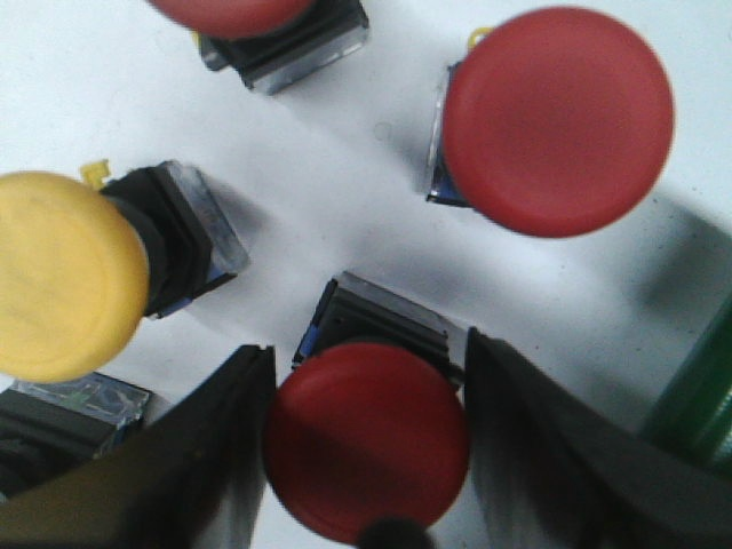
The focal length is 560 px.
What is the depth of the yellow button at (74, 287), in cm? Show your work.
Actual size ≈ 3.5 cm
Edges: (74, 181), (74, 378)
Size in pixels = 378 − 181 = 197 px
Depth = focal length × actual size / size in pixels = 560 × 3.5 / 197 = 9.9 cm
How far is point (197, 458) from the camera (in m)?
0.08
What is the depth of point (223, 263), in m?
0.15
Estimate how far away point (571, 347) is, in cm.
17.6
